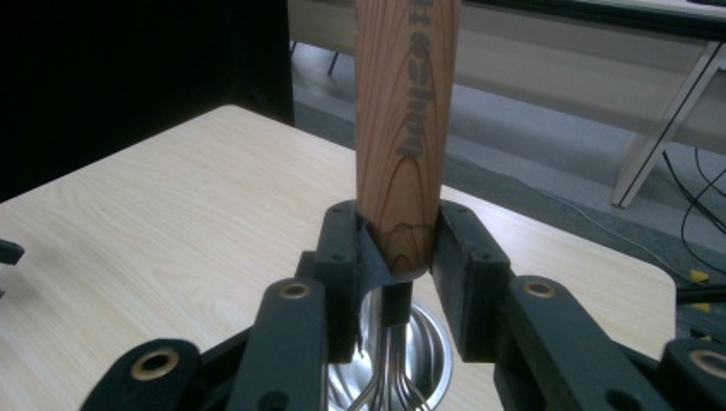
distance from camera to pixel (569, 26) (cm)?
134.5cm.
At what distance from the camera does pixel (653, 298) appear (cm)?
43.2cm.
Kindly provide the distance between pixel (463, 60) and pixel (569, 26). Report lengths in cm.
40.7cm.
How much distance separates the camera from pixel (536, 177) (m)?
1.754m.
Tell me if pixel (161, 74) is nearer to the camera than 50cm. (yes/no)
No.
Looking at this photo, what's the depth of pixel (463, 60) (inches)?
62.7in.
